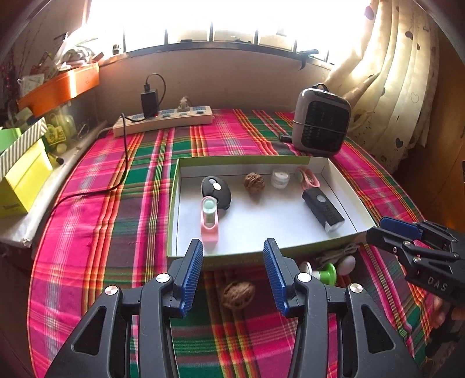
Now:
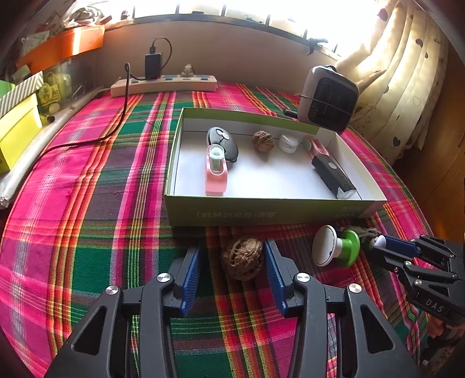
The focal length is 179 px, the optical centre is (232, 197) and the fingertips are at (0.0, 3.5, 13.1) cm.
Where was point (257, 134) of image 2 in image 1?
[247, 178]
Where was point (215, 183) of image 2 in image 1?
[208, 235]
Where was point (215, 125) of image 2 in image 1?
[208, 173]
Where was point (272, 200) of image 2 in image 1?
[256, 252]
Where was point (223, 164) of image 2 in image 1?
[215, 217]
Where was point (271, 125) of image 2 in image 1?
[262, 163]
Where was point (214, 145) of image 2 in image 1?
[207, 198]
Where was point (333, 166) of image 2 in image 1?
[321, 199]
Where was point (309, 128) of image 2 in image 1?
[301, 159]
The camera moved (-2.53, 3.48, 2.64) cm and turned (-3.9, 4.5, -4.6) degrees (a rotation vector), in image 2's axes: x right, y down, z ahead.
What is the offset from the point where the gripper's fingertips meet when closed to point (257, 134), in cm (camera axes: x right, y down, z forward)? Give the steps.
In image 1: (247, 178)
Lens distortion: too large to triangulate
Depth by eye ≈ 20.3 cm
Right of the camera ≈ 3.0 cm
Down from the camera ≈ -7.5 cm
From the fingertips = (right, down, depth) − fingertips = (3.0, -7.5, 20.3) − (0.0, 3.5, 13.1) = (3.0, -11.0, 7.2) cm
Between the fingers? no
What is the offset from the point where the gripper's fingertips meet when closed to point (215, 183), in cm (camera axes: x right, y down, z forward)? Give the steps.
In image 1: (208, 235)
Lens distortion: small
With the camera's turn undone = (208, 235) rotated by (3.9, -4.5, 4.6) degrees = (191, 220)
Shift in y = 220 − 183 = 37 px
Pixels from centre = 220 − 197 = 23 px
Depth = (focal length × move down − pixels from centre × move ahead) ÷ shift = (179 × 3.48 − 23 × 2.64) ÷ 37 = (622.92 − 60.72) ÷ 37 = 562.2 ÷ 37 = 15.2 cm
Right of the camera = (x − centre x) × depth ÷ focal length = (215 − 232) × 15.2 ÷ 179 = -1.4 cm
Down from the camera = (y − centre y) × depth ÷ focal length = (183 − 197) × 15.2 ÷ 179 = -1.2 cm
From the fingertips = (right, down, depth) − fingertips = (-1.4, -1.2, 15.2) − (0.0, 3.5, 13.1) = (-1.4, -4.7, 2.1) cm
Between the fingers? no
